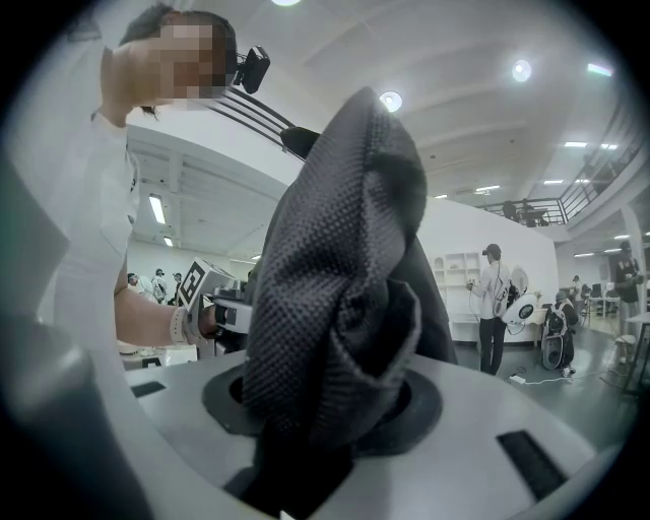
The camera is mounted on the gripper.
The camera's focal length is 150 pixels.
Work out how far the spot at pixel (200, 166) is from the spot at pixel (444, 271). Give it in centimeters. Roughly 425.2 centimeters
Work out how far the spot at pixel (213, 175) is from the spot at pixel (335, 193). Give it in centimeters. Roughly 236.6 centimeters
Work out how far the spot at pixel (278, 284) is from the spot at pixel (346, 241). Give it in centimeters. Roughly 3.2 centimeters
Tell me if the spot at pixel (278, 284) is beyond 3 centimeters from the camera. Yes
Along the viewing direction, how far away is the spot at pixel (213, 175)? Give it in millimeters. Roughly 1568 millimeters
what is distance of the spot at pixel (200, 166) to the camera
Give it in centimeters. Roughly 136.8 centimeters
